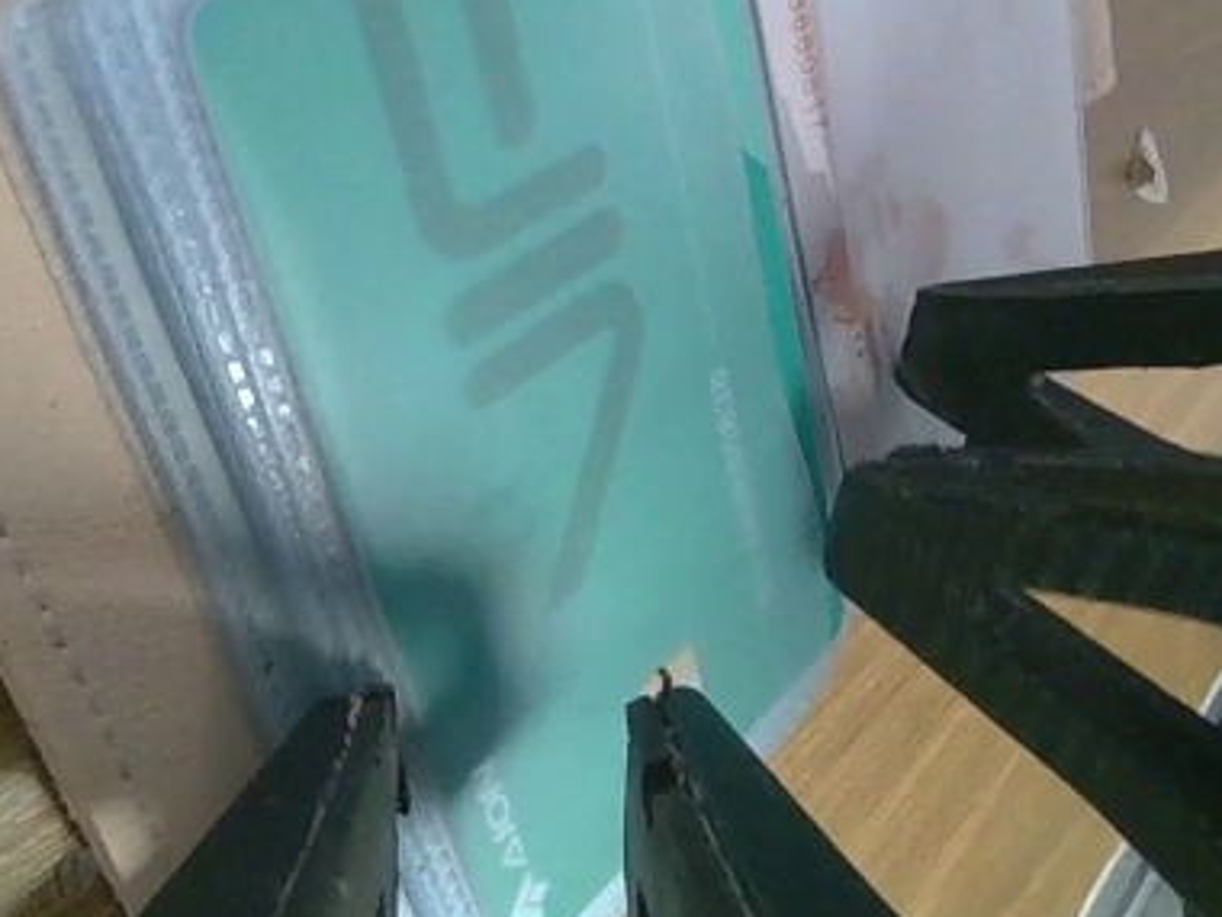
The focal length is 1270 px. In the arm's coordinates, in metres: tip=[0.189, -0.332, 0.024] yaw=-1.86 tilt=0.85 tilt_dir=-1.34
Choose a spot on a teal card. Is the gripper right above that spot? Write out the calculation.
Teal card: pixel (487, 114)
Where the gripper would land: (458, 750)
Gap right in the picture ~ 0.001 m
Gap up in the picture ~ 0.049 m
Picture right, in the arm's axes = (cos(yaw), sin(yaw)) = (cos(-1.86), sin(-1.86)) = (-0.285, -0.958)
Picture up, in the arm's axes = (-sin(yaw), cos(yaw)) = (0.958, -0.285)
Move = gap right * picture right + gap up * picture up = 0.001 * (-0.285, -0.958) + 0.049 * (0.958, -0.285) = (0.047, -0.015) m
Goal = tip + move = (0.189, -0.332) + (0.047, -0.015) = (0.236, -0.347) m
Distance to move = sqrt(0.047**2 + (-0.015)**2) = 0.049 m
Lined up (within 0.02 m)? 0.049 >= 0.02, so no
